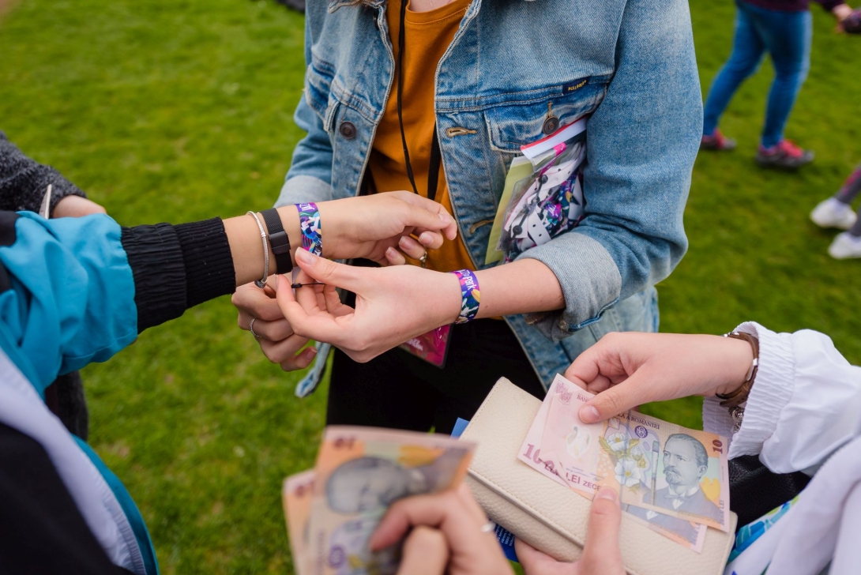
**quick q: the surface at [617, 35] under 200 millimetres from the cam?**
No.

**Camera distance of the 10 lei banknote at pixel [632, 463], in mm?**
Around 414 millimetres.

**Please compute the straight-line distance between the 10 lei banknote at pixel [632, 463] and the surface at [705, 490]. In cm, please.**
Best guess: 4.5 centimetres.

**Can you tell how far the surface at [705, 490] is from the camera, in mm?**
The surface at [705, 490] sits about 406 millimetres away.

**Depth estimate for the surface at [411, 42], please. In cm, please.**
About 47.2 centimetres.

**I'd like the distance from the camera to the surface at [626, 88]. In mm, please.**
I'd estimate 430 millimetres.

